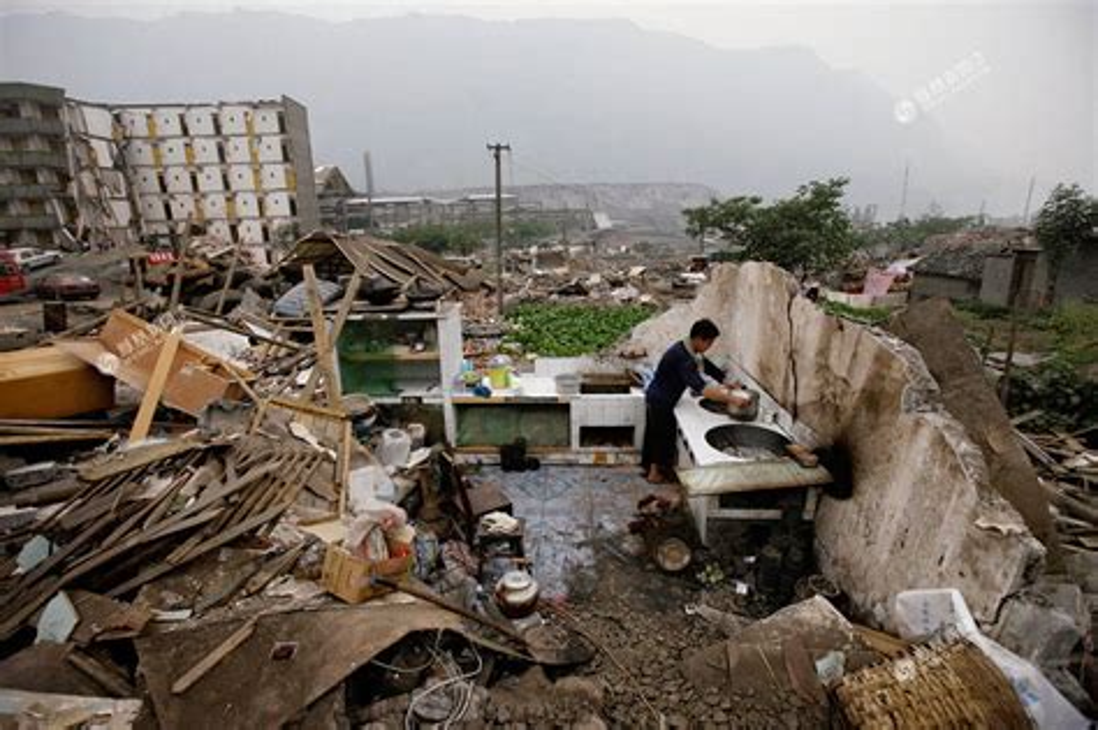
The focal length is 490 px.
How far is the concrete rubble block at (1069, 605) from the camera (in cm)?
243.9
